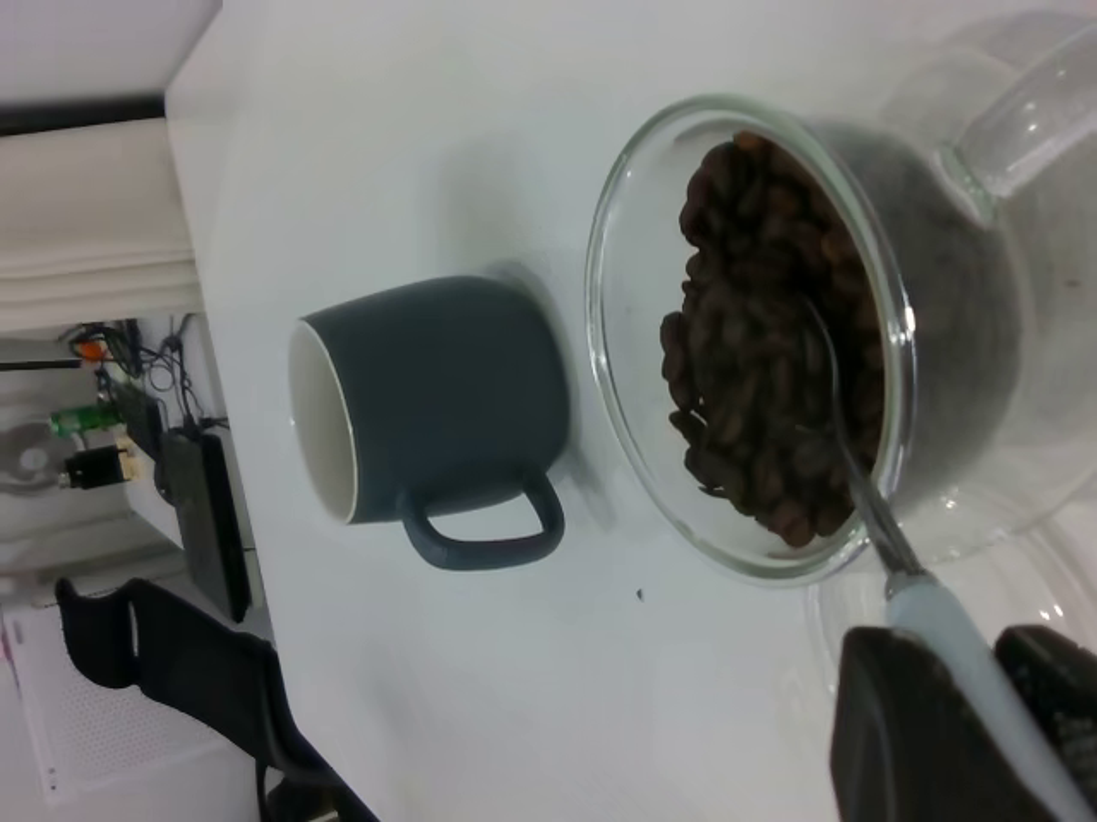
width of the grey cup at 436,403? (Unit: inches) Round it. Approximately 4 in.
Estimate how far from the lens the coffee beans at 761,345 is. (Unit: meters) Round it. Close to 0.18 m.
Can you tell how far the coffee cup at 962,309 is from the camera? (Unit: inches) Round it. Around 6 in.
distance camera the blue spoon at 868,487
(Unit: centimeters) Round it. Somewhere near 17 cm.
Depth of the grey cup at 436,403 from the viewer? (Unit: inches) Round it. Close to 14 in.
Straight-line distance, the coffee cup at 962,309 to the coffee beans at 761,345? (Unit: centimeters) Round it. approx 3 cm
